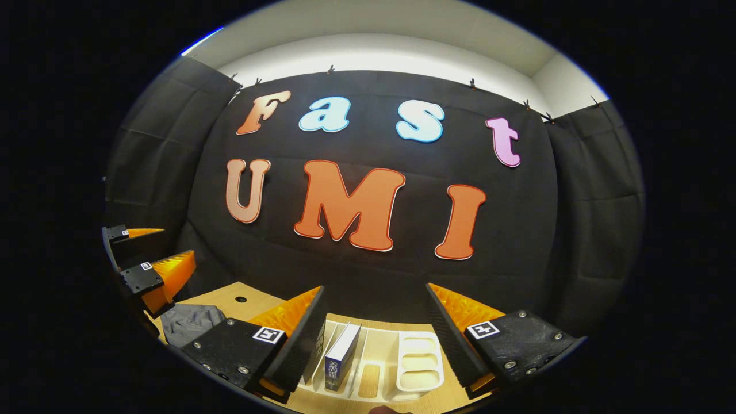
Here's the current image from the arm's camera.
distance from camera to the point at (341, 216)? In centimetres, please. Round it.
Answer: That's 62 centimetres.
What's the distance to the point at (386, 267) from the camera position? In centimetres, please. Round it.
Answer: That's 62 centimetres.
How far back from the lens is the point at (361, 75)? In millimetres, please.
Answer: 610 millimetres or so.
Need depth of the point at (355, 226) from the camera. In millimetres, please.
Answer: I'd say 617 millimetres.
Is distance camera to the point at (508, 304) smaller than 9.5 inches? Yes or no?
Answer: no
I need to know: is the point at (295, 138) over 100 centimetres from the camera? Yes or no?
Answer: no
